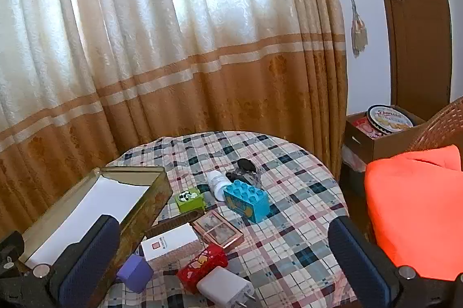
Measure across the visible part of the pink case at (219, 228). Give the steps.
True span ≈ 4.3 cm
Edge pixels: (207, 244), (227, 220)
Apparent span = √((227 − 207)² + (244 − 220)²) = 31 px
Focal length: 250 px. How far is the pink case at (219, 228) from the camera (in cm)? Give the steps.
Depth = focal length × true span ÷ apparent span = 250 × 4.3 ÷ 31 = 34.7 cm
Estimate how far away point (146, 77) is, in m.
0.74
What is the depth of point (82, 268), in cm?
7.0
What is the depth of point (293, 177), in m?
0.41
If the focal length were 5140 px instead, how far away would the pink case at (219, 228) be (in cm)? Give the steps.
Depth = focal length × true span ÷ apparent span = 5140 × 4.3 ÷ 31 = 713.0 cm
